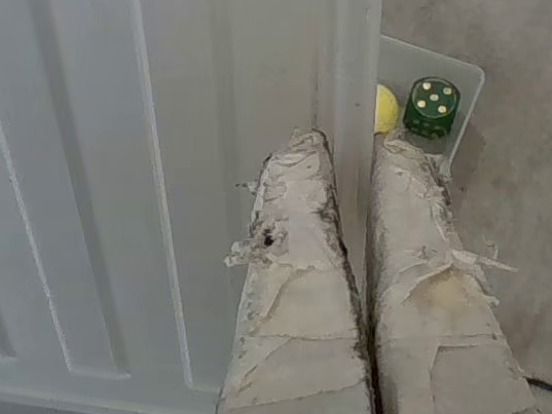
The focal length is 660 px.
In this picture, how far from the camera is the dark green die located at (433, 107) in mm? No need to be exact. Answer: 675 mm.
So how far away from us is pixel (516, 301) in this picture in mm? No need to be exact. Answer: 655 mm.
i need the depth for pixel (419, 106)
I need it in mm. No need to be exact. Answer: 678 mm.
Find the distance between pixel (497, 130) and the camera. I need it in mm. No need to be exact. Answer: 713 mm.
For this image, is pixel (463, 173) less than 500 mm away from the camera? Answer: No.
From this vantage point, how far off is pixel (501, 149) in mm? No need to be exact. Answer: 706 mm.
